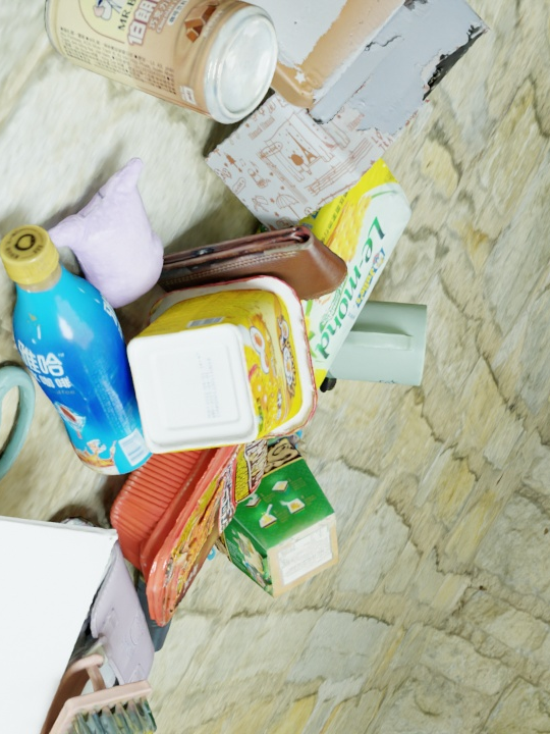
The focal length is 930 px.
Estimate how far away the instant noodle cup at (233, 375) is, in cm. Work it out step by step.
Edges: (132, 381), (309, 349)
Physical span ≈ 12.2 cm
Span in pixels = √((309 − 132)² + (381 − 349)²) = 180 px
Depth = focal length × physical span ÷ span in pixels = 930 × 12.2 ÷ 180 = 63.0 cm
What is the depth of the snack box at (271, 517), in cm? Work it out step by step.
Edges: (269, 443), (330, 566)
Physical span ≈ 13.6 cm
Span in pixels = √((330 − 269)² + (566 − 443)²) = 137 px
Depth = focal length × physical span ÷ span in pixels = 930 × 13.6 ÷ 137 = 92.3 cm
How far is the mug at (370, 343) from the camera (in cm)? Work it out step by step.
Edges: (329, 368), (423, 368)
Physical span ≈ 9.3 cm
Span in pixels = 423 − 329 = 94 px
Depth = focal length × physical span ÷ span in pixels = 930 × 9.3 ÷ 94 = 92.0 cm
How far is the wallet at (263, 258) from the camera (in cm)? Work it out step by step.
Edges: (163, 256), (347, 268)
Physical span ≈ 13.6 cm
Span in pixels = √((347 − 163)² + (268 − 256)²) = 184 px
Depth = focal length × physical span ÷ span in pixels = 930 × 13.6 ÷ 184 = 68.7 cm
